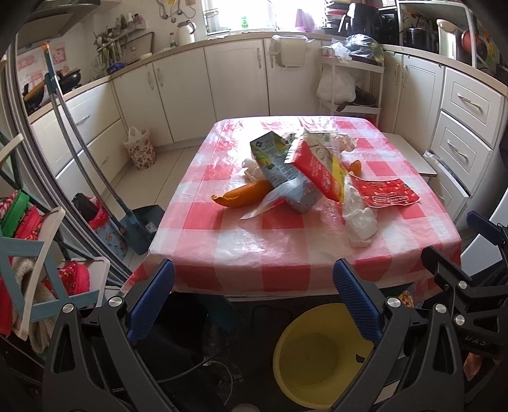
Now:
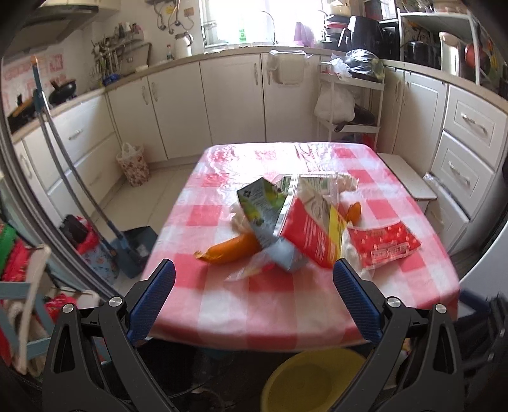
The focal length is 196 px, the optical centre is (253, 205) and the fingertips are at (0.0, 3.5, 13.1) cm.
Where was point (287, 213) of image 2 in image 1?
[295, 149]
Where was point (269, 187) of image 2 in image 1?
[278, 139]
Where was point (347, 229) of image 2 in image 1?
[349, 176]
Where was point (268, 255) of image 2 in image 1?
[279, 192]
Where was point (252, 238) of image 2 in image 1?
[264, 183]
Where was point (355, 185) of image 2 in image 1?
[355, 144]
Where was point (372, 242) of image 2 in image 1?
[373, 190]
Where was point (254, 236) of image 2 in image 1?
[265, 181]
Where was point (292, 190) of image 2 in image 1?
[298, 136]
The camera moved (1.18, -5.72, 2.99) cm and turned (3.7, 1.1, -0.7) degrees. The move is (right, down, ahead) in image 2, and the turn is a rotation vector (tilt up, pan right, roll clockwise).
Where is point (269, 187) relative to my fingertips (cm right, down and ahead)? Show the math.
Same point in image 1: (278, 139)
Lens distortion: too large to triangulate
Depth by eye ≈ 26.1 cm
Right of the camera = (x - centre x) · depth / focal length = (269 - 253) · 26.1 / 196 = 2.1 cm
Down from the camera = (y - centre y) · depth / focal length = (187 - 205) · 26.1 / 196 = -2.4 cm
From the fingertips = (right, down, depth) - fingertips = (2.1, -2.4, 26.1) - (0.0, 3.5, 13.1) = (2.1, -5.9, 13.0) cm
Between the fingers? no
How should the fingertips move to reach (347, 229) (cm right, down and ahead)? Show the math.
Same point in image 1: (349, 176)
Lens distortion: too large to triangulate
Depth by eye ≈ 23.7 cm
Right of the camera ≈ 12.5 cm
Down from the camera ≈ 3.2 cm
From the fingertips = (right, down, depth) - fingertips = (12.5, 3.2, 23.7) - (0.0, 3.5, 13.1) = (12.5, -0.3, 10.6) cm
Between the fingers? no
